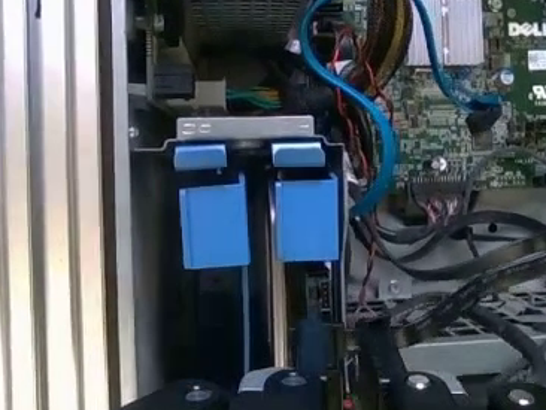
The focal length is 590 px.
### Along the camera's viewing axis, how much farther is point (x=506, y=14) than point (x=152, y=340)? Roughly is fine.
4 inches.

### Along the camera's viewing axis, how much farther is point (x=409, y=206) than point (x=309, y=239)? Roughly is fine.
6 inches.

### Along the camera's viewing axis, how much farther is point (x=484, y=55) than point (x=311, y=312)? Roughly is fine.
5 inches.

### I want to know how far point (x=484, y=55) is from point (x=311, y=312). Roughly is fine.
8 inches.

### how far is it point (x=152, y=340) to point (x=409, y=206)
Roughly is fine.
7 inches.

### Is the separation between point (x=431, y=87) and the camera under 9 inches?
No.

